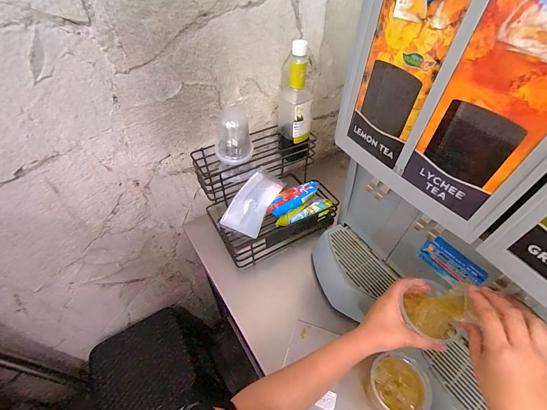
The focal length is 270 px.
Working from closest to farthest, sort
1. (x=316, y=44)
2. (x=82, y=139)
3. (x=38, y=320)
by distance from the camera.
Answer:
1. (x=82, y=139)
2. (x=316, y=44)
3. (x=38, y=320)

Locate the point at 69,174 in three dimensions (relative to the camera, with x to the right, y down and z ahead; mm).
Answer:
(-404, -60, 542)

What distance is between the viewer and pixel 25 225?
0.553 metres

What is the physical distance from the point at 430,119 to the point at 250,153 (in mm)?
430

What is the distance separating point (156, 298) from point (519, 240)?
986mm

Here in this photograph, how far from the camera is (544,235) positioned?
25.5cm

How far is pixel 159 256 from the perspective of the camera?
0.833m

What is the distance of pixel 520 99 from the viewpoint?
22.8 centimetres

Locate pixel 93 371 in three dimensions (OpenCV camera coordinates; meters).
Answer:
(-0.577, 0.536, 0.878)

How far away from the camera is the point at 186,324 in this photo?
3.278 feet

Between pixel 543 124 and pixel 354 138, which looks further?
pixel 354 138

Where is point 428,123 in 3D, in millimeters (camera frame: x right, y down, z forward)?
(169, -89, 299)

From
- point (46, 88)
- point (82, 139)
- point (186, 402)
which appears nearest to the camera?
point (46, 88)

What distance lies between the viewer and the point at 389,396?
0.426 m

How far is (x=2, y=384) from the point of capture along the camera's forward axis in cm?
77.0

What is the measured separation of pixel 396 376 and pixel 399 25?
0.487 m

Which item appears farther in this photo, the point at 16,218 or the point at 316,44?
the point at 316,44

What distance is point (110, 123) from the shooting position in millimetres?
533

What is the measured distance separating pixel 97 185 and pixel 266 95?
436 mm

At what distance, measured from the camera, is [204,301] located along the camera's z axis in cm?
111.1

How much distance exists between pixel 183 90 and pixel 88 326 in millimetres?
779

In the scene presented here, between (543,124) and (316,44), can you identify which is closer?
(543,124)

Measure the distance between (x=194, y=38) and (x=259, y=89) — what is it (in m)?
0.189
